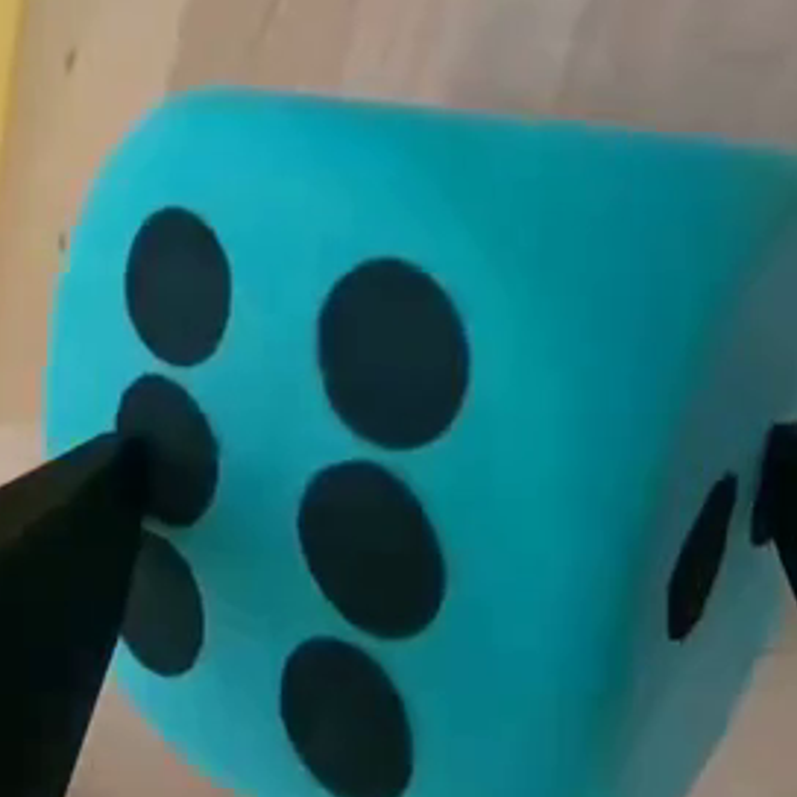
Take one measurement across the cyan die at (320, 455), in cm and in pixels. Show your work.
Physical span ≈ 8.2 cm
Edges: (48, 427), (754, 500)
Span in pixels = sqrt((754 - 48)^2 + (500 - 427)^2) = 710 px
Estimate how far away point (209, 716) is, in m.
0.108
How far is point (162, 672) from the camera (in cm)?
11.1
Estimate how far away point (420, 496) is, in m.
0.086
